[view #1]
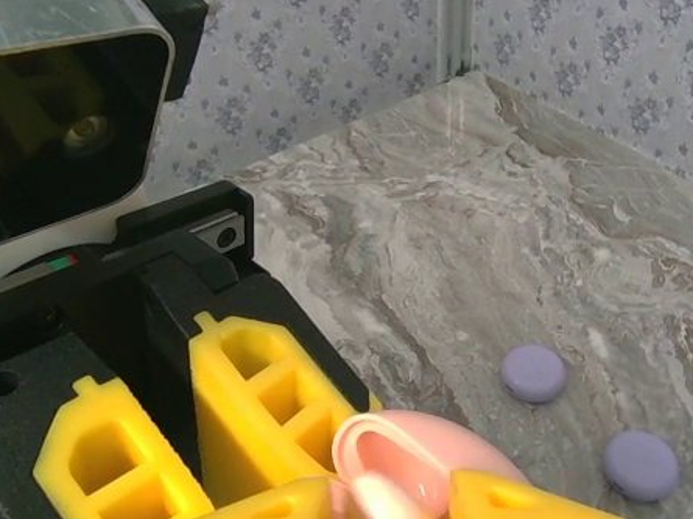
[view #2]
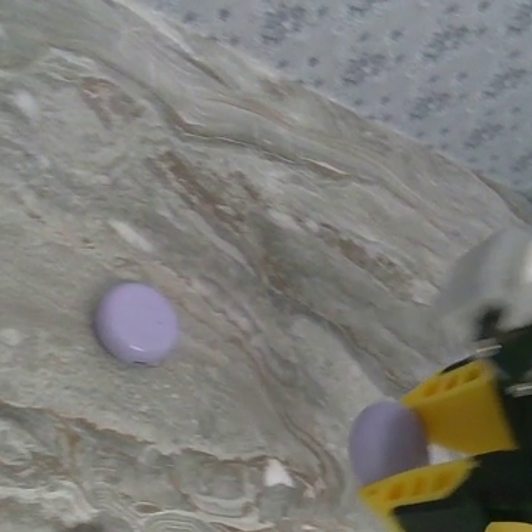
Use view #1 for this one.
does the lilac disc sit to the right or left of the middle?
right

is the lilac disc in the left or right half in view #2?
left

